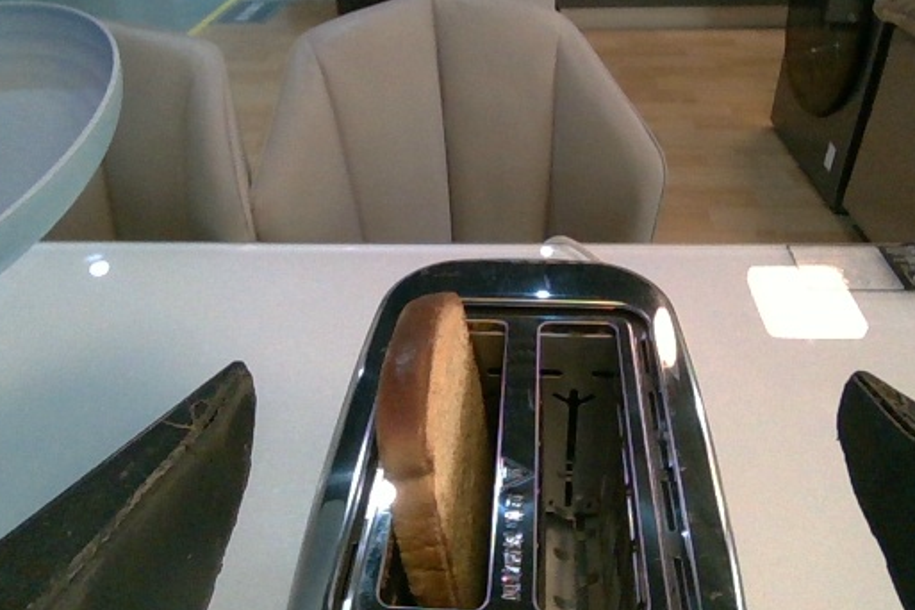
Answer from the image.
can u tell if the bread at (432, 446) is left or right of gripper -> Left.
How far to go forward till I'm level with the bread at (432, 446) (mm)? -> 97 millimetres.
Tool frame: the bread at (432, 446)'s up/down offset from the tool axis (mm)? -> Down by 115 millimetres.
